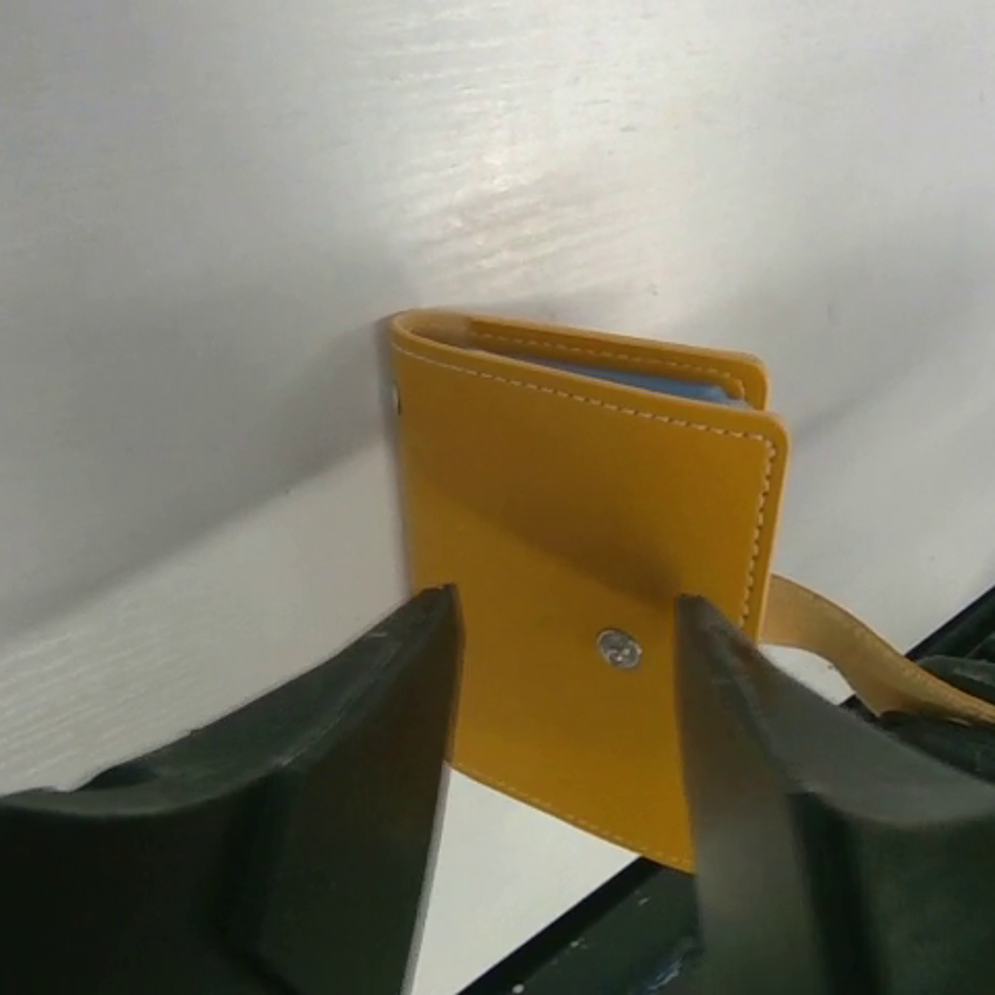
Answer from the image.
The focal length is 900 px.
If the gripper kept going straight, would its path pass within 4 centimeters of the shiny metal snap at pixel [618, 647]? yes
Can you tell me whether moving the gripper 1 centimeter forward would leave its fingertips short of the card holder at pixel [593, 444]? yes
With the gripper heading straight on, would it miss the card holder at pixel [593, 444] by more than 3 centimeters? no
